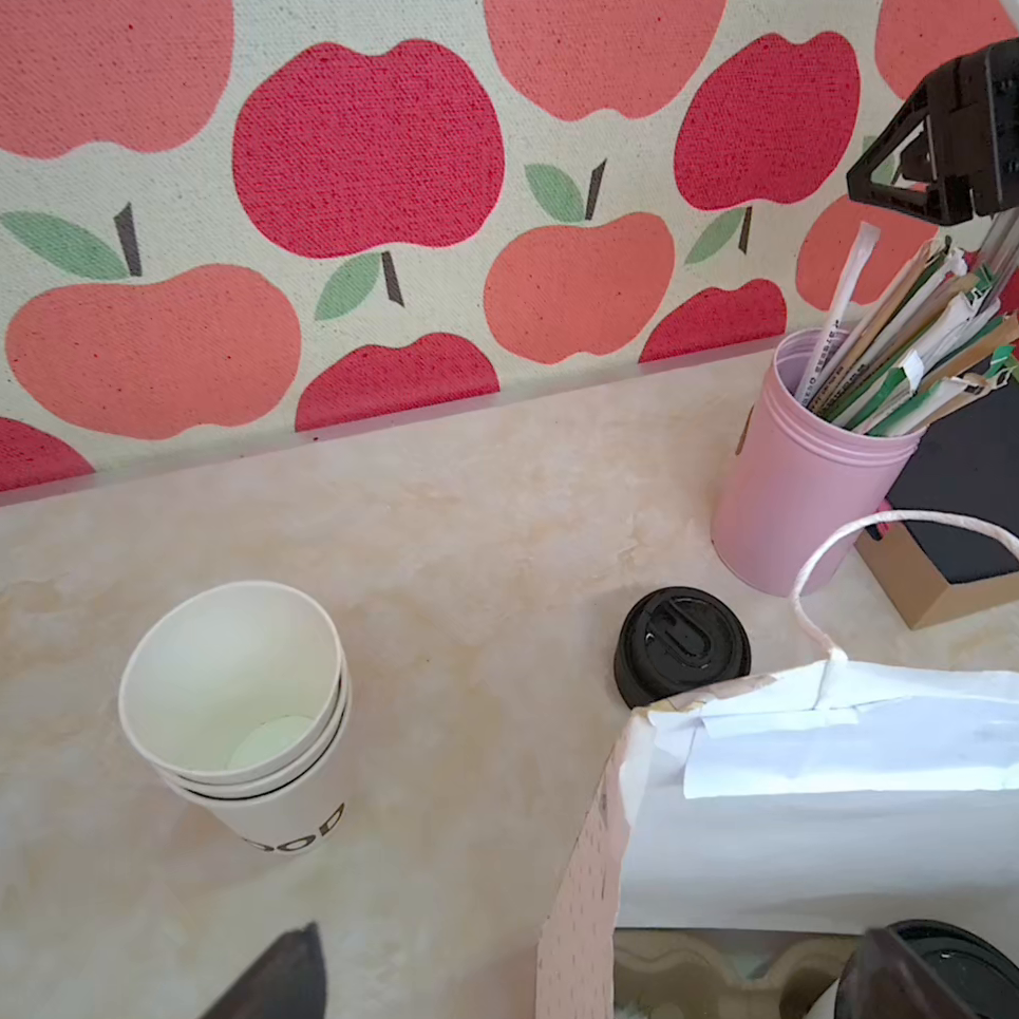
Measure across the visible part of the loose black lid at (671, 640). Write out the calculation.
Physical span ≈ 8.9 cm
Endpoints: (613, 659), (739, 620)
Apparent span = √((739 - 613)² + (659 - 620)²) = 132 px
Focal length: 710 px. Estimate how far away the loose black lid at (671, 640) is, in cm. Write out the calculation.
Distance = focal length · physical span / apparent span = 710 · 8.9 / 132 = 47.9 cm
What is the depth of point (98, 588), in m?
0.481
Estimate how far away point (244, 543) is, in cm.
51.8
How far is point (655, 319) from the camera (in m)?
0.704
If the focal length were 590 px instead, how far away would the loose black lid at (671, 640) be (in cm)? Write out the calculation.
Distance = focal length · physical span / apparent span = 590 · 8.9 / 132 = 39.8 cm
